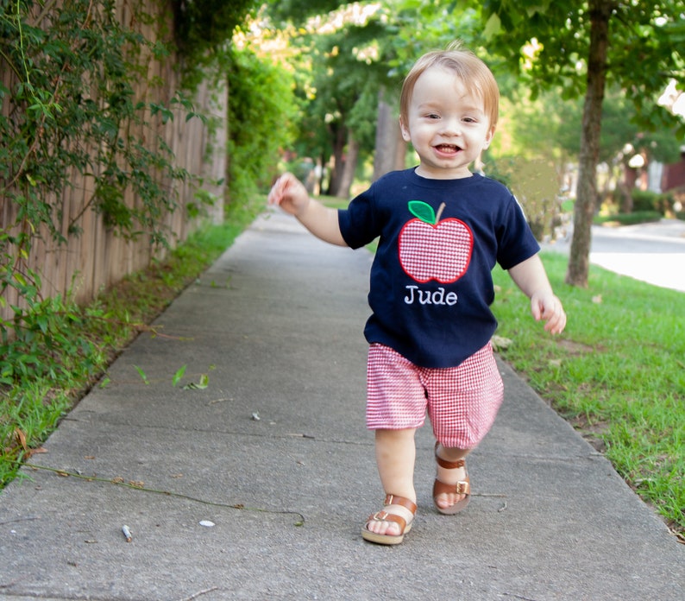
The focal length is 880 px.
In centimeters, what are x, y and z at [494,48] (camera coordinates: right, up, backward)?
(127, 210, -735)

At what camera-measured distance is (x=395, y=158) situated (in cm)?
2089

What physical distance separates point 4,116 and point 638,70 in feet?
19.7

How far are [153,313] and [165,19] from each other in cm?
236

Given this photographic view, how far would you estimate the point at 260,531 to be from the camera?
104 inches

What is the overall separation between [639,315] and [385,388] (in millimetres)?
5146

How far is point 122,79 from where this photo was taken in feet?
14.9

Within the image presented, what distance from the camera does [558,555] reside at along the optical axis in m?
2.67

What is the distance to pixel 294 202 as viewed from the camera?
2.83 meters

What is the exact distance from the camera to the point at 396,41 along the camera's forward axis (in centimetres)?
1048

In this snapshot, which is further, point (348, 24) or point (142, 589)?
point (348, 24)

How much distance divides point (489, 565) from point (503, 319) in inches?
165

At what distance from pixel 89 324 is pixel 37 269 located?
63 cm

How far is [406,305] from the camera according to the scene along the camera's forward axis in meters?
2.75

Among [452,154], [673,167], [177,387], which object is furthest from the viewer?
[673,167]

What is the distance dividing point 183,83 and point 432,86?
5.05 m

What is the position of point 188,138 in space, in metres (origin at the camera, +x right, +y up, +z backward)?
(-1.54, 1.62, -8.82)

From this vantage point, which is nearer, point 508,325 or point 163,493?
point 163,493

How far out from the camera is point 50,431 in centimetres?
334

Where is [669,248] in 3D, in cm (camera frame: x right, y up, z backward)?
(764, 122, -2052)

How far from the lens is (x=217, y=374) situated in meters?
4.51

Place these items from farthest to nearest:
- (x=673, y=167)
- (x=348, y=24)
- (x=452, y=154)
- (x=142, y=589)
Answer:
(x=673, y=167) → (x=348, y=24) → (x=452, y=154) → (x=142, y=589)

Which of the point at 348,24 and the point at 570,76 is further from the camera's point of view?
the point at 348,24
